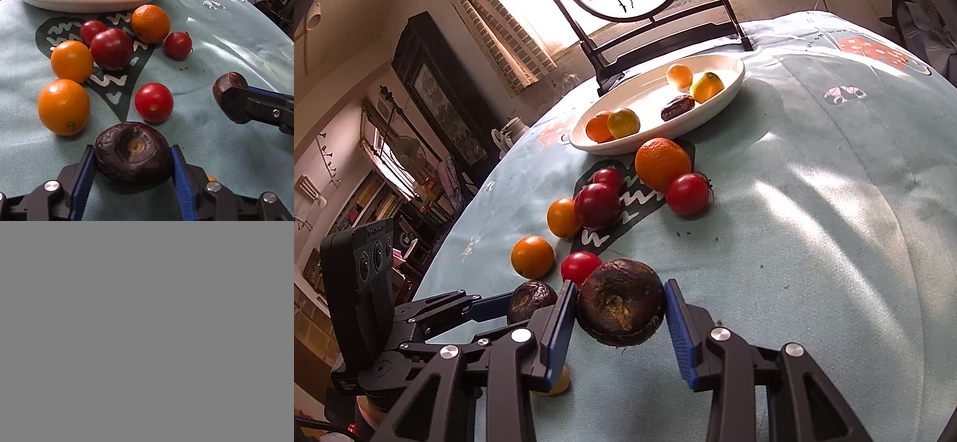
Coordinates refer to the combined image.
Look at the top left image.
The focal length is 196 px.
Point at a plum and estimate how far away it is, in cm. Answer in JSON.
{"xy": [111, 48], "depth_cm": 16.2}
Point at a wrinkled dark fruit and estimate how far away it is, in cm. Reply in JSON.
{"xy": [132, 159], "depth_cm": 10.4}
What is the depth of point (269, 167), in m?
0.142
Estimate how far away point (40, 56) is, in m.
0.180
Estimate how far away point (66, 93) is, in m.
0.118
